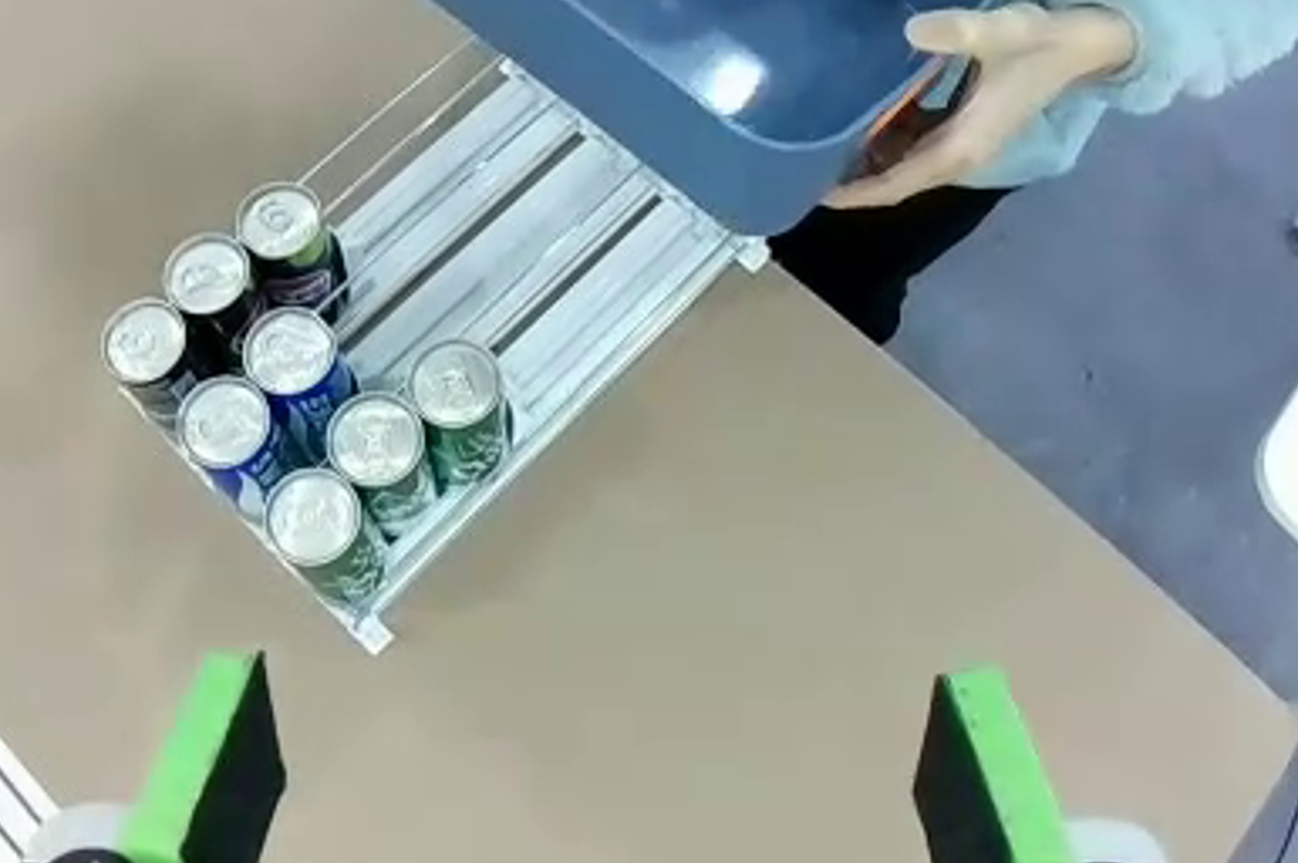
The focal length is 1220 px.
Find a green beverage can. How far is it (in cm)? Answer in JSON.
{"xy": [321, 534], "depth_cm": 61.4}
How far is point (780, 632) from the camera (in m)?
0.737
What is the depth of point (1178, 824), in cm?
69.0
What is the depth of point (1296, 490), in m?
0.788
